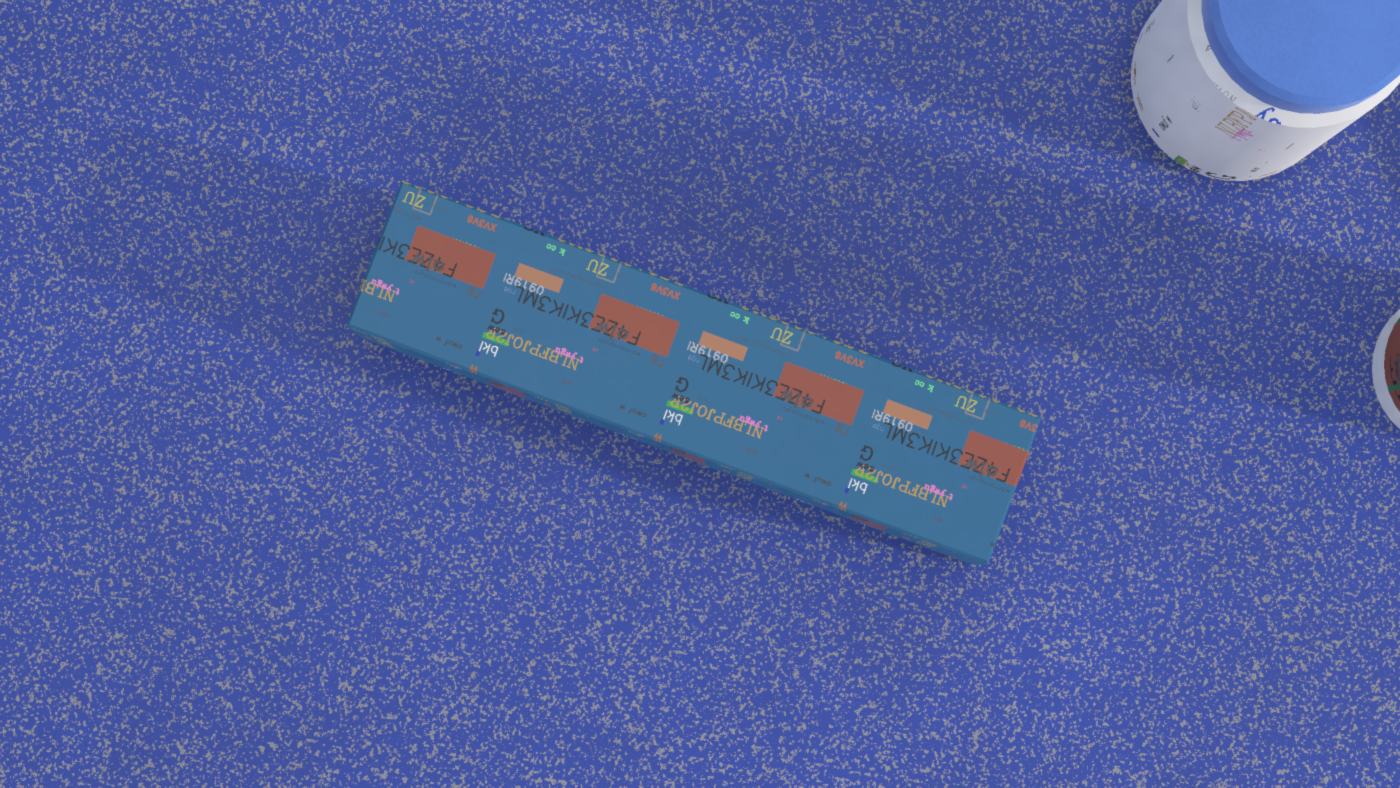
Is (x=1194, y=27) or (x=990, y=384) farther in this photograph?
(x=990, y=384)

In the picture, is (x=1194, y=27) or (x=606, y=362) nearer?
(x=1194, y=27)

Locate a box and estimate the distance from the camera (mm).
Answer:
[693, 374], 809 mm

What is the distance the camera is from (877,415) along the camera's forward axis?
808 mm

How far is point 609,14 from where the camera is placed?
856mm

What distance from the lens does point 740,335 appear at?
81.0 cm

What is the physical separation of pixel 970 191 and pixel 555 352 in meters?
0.138

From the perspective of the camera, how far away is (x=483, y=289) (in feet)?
2.659

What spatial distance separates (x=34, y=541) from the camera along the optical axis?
2.771 feet

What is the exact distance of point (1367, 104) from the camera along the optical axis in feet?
2.462

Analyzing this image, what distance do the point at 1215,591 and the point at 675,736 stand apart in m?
0.165

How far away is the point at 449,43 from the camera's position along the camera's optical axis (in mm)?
855

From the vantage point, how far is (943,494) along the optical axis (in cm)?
80.7

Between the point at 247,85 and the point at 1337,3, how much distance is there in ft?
1.057

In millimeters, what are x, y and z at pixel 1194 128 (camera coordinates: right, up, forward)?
(139, 74, 801)

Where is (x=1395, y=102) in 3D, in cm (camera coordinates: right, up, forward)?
(20.8, 8.7, 85.5)

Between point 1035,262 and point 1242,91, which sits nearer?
point 1242,91

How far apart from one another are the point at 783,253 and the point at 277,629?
0.611 ft
